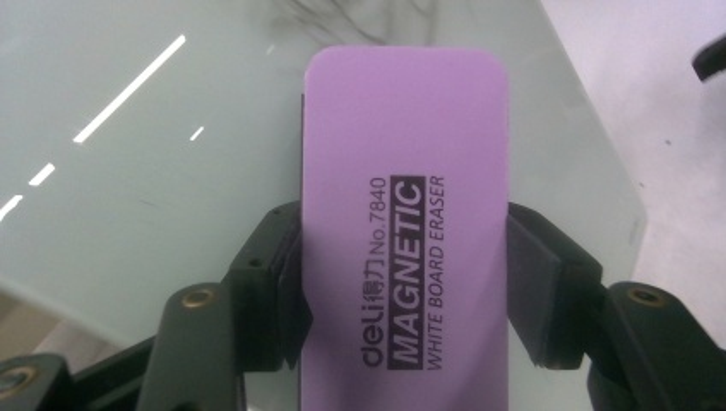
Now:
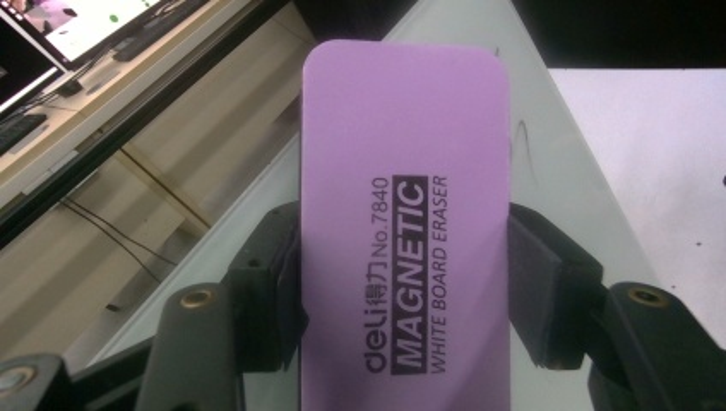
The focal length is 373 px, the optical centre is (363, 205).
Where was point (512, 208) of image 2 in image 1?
on the gripper
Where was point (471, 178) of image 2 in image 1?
moved
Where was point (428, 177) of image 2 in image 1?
moved
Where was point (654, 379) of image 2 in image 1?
on the gripper
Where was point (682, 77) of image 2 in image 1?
out of view
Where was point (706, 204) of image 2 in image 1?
[676, 104]
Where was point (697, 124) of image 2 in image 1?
[670, 31]
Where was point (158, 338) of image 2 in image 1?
on the gripper
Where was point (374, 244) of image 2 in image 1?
moved
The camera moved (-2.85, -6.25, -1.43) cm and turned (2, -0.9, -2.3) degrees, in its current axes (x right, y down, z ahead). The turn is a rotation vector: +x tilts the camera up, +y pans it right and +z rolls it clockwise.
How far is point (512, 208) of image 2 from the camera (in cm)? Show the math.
In image 1: it moves with the camera, so can't triangulate
Depth by eye ≈ 9.4 cm
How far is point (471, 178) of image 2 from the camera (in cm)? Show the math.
In image 1: it moved, so can't triangulate
Depth by eye ≈ 9.0 cm
